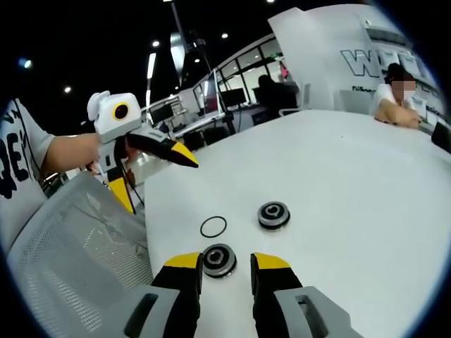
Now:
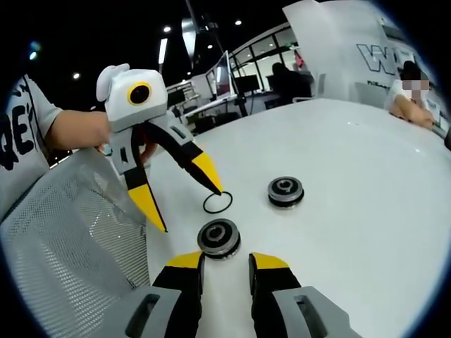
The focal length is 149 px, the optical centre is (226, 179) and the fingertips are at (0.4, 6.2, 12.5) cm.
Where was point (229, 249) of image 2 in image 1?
[228, 269]
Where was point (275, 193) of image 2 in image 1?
[265, 218]
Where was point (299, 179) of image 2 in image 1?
[285, 203]
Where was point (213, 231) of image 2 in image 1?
[212, 255]
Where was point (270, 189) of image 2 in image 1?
[259, 215]
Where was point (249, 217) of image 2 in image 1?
[242, 240]
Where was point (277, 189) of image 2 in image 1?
[266, 214]
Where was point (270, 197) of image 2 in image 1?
[260, 222]
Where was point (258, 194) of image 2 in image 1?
[249, 218]
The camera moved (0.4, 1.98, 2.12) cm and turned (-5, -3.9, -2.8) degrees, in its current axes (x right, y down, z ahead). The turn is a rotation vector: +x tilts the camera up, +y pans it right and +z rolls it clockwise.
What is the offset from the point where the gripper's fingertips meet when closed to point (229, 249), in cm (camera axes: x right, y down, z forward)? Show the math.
In image 1: (228, 269)
Lens distortion: too large to triangulate
Depth by eye ≈ 12.2 cm
Right of the camera ≈ 0.2 cm
Down from the camera ≈ 6.2 cm
From the fingertips = (right, down, depth) − fingertips = (0.2, 6.2, 12.2) − (0.4, 6.2, 12.5) = (-0.2, 0.0, -0.3) cm
Would the fingertips close on that exact spot? yes
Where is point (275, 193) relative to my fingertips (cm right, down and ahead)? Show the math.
In image 1: (265, 218)
Lens distortion: too large to triangulate
Depth by eye ≈ 15.9 cm
Right of the camera ≈ 5.4 cm
Down from the camera ≈ 1.5 cm
From the fingertips = (right, down, depth) − fingertips = (5.4, 1.5, 15.9) − (0.4, 6.2, 12.5) = (5.0, -4.7, 3.4) cm
Would the fingertips close on that exact spot? no
